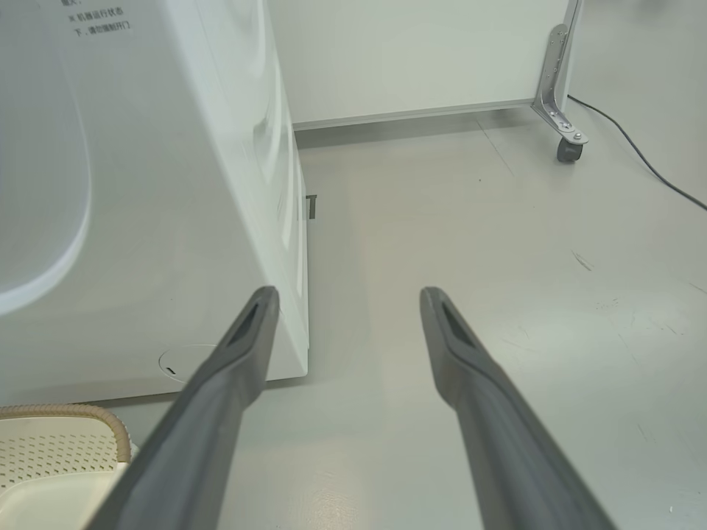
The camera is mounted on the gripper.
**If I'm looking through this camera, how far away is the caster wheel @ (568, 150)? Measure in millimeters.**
763mm

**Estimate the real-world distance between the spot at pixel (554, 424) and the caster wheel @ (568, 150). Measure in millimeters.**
582mm

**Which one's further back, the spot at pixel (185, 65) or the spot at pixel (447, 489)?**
the spot at pixel (447, 489)

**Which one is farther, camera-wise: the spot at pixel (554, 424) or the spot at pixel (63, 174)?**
the spot at pixel (554, 424)

